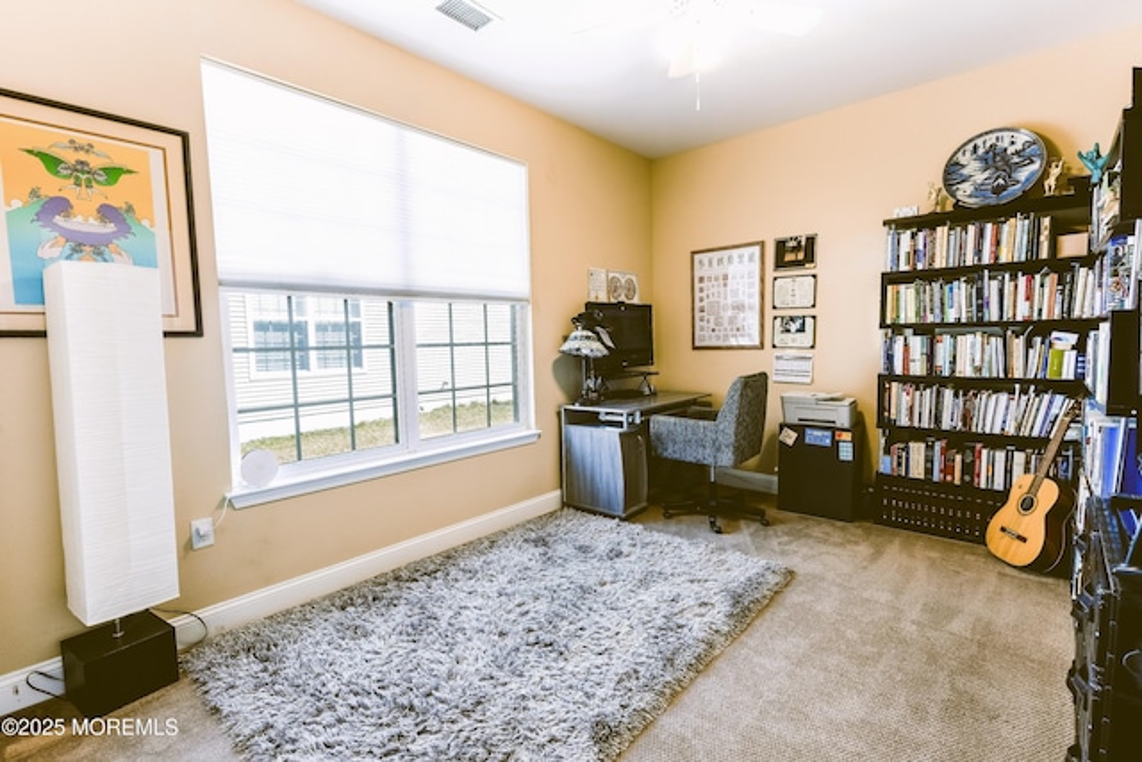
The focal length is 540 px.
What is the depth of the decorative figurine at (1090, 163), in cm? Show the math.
Endpoints: (1079, 151), (1096, 183)
Actual size ≈ 16.4 cm
Size in pixels = √((1096 - 1079)² + (183 - 151)²) = 36 px
Depth = focal length × actual size / size in pixels = 540 × 16.4 / 36 = 246.0 cm
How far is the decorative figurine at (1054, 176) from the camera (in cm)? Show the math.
Endpoints: (1056, 157), (1052, 195)
Actual size ≈ 19.6 cm
Size in pixels = √((1056 - 1052)² + (195 - 157)²) = 38 px
Depth = focal length × actual size / size in pixels = 540 × 19.6 / 38 = 278.5 cm
